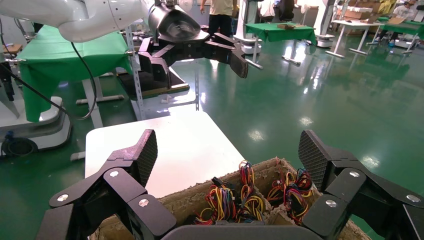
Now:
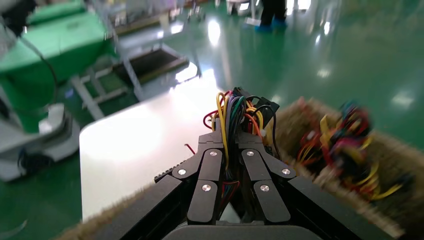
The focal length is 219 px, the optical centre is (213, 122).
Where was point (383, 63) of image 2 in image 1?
[355, 126]
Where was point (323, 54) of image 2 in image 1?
[308, 105]
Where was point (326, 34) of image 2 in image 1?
[313, 88]
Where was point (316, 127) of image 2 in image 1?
[283, 177]
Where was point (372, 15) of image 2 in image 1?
[353, 83]
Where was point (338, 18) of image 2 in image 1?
[326, 77]
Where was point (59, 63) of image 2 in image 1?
[78, 66]
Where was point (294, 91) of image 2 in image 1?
[276, 134]
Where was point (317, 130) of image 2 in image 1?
[283, 179]
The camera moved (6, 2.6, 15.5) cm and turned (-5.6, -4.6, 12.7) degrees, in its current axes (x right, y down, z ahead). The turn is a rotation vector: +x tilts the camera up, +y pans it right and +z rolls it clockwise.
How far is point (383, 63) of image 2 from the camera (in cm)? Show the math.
Match in image 1: (355, 126)
Lens distortion: small
With the camera's turn undone = (355, 126) rotated by (5.6, 4.6, -12.7) degrees = (378, 69)
Parallax in y = 69 - 63 = 6 px, too small to triangulate
Depth by eye ≈ 198.5 cm
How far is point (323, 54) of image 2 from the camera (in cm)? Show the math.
Match in image 1: (308, 105)
Lens distortion: small
With the camera's turn undone = (308, 105) rotated by (5.6, 4.6, -12.7) degrees = (323, 59)
Parallax in y = 59 - 54 = 5 px, too small to triangulate
Depth by eye ≈ 231.0 cm
